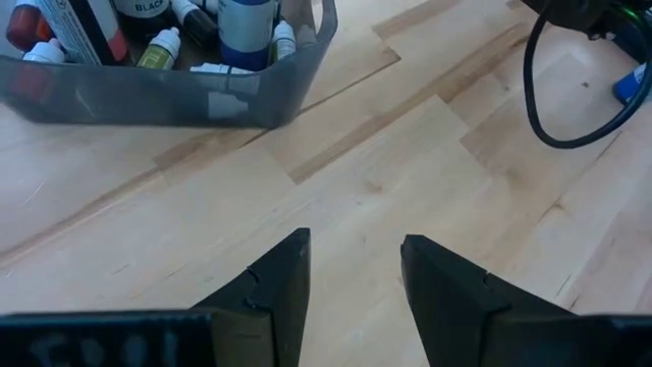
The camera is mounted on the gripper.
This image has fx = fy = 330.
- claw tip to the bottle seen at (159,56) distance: 7.4 inches
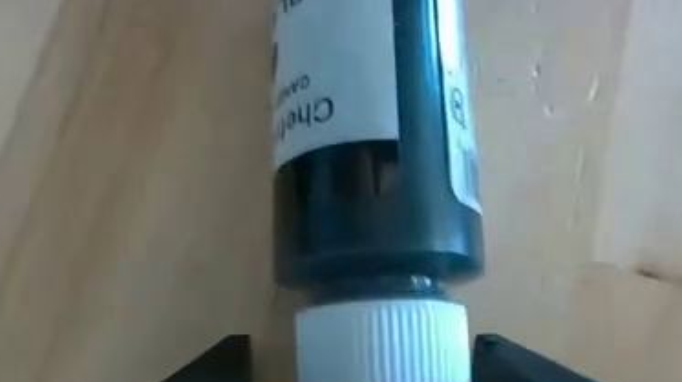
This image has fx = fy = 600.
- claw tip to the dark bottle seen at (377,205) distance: 1.4 inches
